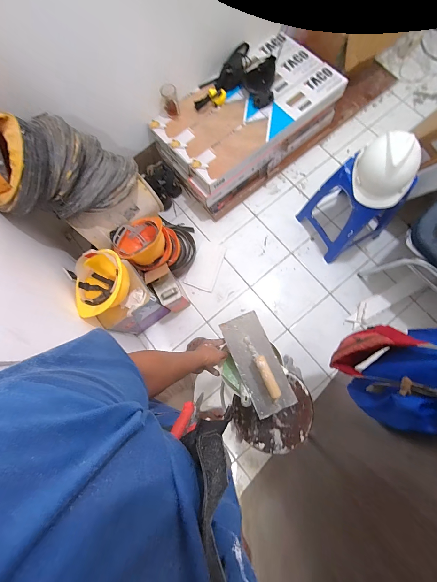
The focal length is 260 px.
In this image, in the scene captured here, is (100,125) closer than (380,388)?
No

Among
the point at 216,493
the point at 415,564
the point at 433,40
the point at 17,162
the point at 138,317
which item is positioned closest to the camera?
the point at 216,493

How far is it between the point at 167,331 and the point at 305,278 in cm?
76.8

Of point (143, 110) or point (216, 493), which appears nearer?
point (216, 493)

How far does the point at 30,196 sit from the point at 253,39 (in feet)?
4.413

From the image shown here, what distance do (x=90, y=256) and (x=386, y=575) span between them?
3.743 feet

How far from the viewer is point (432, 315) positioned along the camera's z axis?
4.238ft

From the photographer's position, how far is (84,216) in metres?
1.101

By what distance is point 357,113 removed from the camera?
156.2 centimetres

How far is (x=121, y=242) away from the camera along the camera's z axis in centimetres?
119.6

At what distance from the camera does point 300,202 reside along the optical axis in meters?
1.459

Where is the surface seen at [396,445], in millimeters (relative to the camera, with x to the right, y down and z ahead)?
(439, 382, 650)

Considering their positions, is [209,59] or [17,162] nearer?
[17,162]

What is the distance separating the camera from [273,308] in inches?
54.55

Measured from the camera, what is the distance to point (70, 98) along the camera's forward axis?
3.695 ft

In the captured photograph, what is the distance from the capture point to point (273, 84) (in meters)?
1.328

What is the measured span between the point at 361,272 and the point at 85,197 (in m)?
1.321

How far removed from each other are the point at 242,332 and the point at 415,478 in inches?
18.41

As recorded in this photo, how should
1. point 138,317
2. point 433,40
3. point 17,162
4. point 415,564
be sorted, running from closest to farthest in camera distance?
point 415,564 < point 17,162 < point 138,317 < point 433,40

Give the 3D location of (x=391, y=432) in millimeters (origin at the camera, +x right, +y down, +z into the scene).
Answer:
(459, 374, 699)

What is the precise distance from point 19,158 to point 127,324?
0.669 meters

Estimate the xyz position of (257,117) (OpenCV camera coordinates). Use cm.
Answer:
(19.2, -86.2, 130.6)

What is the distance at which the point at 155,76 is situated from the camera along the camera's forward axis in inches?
50.60
